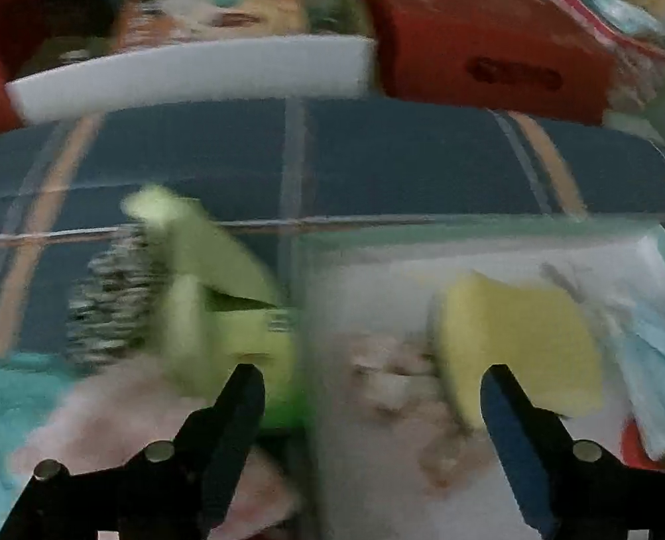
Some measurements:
### Which one is more distant from the lens: the spot at pixel (469,364) or the spot at pixel (555,477)? Reply in plain English.
Probably the spot at pixel (469,364).

### Now determine: the spot at pixel (151,362) or the spot at pixel (506,409), which is farther from the camera? Reply in plain English.
The spot at pixel (151,362) is further away.

### Verify: the spot at pixel (483,509) has smaller depth from the camera than the spot at pixel (563,259). Write 1 for yes and 0 for no.
1

### Taking 10 cm as the threshold, is the spot at pixel (439,254) beyond it from the camera? Write 1 for yes and 0 for no.
1

### Any idea how far the spot at pixel (483,509) is from the spot at pixel (469,364) (centimetres)? Reply in plain English.
Around 8.5 cm.

### what's the real distance the spot at pixel (563,259) to the spot at pixel (555,477)
Give it in centimetres. Reply in plain English.
Around 24.0 cm.

